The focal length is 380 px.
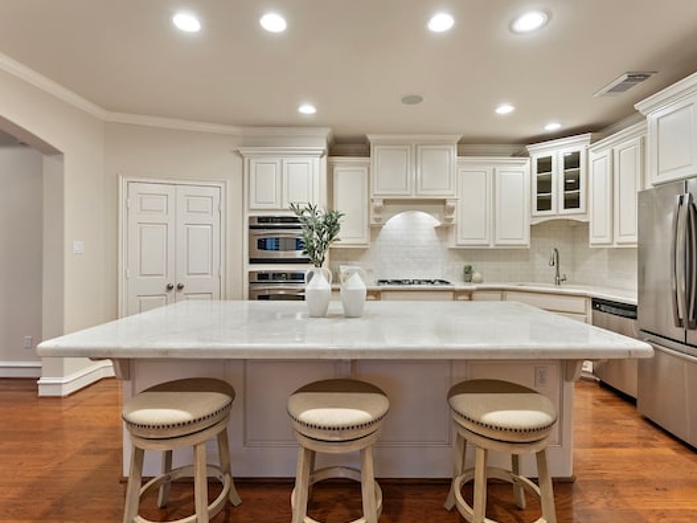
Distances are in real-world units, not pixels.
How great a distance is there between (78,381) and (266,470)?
8.39 feet

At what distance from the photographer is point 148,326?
1.86 meters

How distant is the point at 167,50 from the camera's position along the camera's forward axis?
2.73m

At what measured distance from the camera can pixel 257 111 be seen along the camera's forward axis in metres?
3.83

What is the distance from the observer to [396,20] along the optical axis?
7.57ft

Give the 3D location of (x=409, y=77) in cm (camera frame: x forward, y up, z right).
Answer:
(303, 148, 49)

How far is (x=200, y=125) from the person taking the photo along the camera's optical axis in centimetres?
421

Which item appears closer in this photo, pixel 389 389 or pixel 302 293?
pixel 389 389

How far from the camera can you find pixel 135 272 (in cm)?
406

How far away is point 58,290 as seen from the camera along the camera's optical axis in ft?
11.6

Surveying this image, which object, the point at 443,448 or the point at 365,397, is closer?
the point at 365,397

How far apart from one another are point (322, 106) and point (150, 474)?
3194 mm

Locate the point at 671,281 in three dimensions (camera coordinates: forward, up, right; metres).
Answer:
(2.52, -0.13, 2.19)

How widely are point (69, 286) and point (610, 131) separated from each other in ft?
19.0

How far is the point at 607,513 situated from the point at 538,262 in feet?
11.3

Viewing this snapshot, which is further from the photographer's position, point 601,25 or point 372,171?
point 372,171

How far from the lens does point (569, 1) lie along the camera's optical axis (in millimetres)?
2091

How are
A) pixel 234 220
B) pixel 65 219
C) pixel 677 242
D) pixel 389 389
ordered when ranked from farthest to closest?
1. pixel 234 220
2. pixel 65 219
3. pixel 677 242
4. pixel 389 389

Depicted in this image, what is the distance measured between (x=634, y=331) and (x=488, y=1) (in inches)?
108

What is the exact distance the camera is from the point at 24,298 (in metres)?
3.96

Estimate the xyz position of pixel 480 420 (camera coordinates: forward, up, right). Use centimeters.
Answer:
(145, -61, 51)

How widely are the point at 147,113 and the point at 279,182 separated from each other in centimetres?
148

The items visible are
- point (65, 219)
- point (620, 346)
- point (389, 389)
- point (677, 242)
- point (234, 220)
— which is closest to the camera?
point (620, 346)
